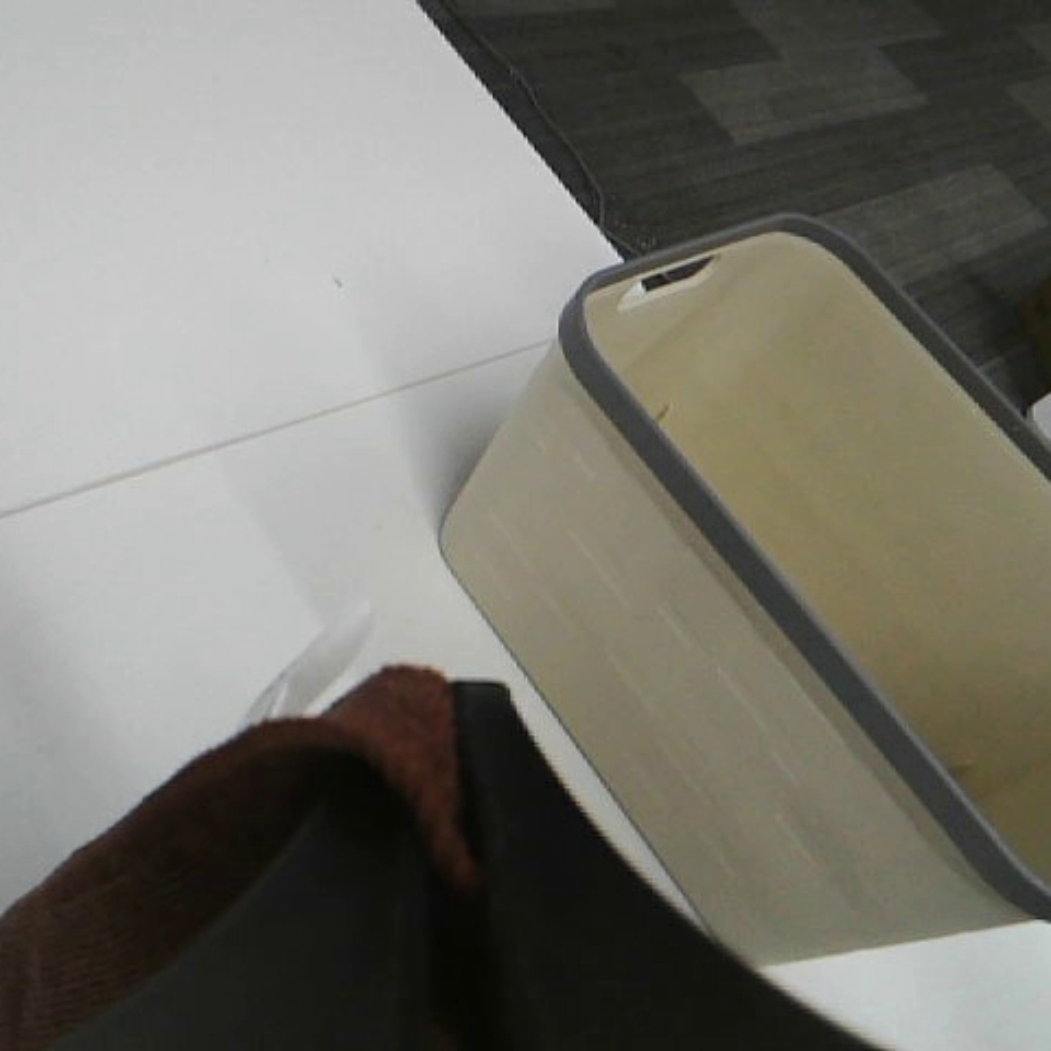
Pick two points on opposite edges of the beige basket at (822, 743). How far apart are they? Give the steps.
Real span ~ 30.7 cm
Edges: (605, 778), (1047, 452)
Span in the image = sqrt((1047 - 605)**2 + (778 - 452)**2) = 549 px
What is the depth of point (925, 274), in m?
2.66
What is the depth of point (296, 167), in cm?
82.6
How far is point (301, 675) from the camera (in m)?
0.57
